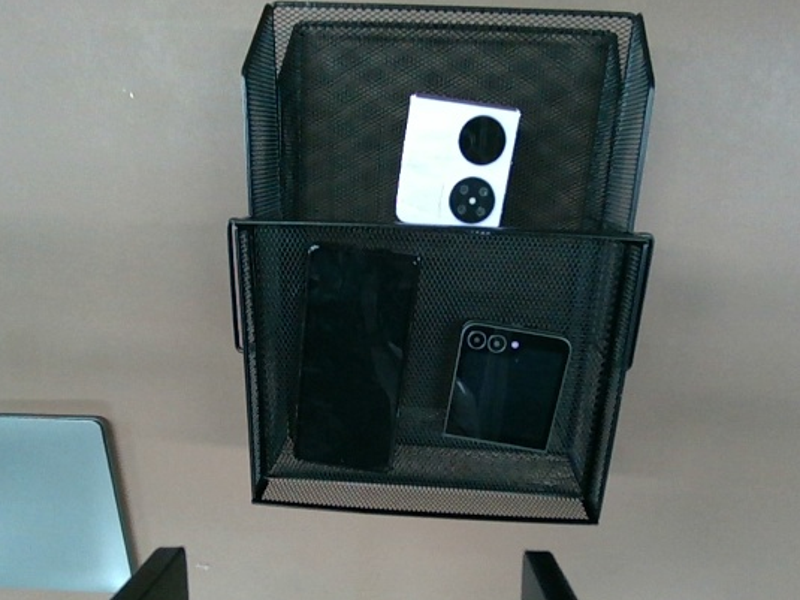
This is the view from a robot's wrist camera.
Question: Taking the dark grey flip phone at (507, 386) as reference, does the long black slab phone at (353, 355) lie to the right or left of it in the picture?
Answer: Left

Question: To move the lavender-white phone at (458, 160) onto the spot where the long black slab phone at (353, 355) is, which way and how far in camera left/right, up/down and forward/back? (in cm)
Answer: 7.0 cm left / 13.2 cm down / 1.1 cm back

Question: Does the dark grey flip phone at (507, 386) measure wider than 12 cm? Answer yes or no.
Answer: No

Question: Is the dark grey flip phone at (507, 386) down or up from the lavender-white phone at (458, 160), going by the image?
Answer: Down

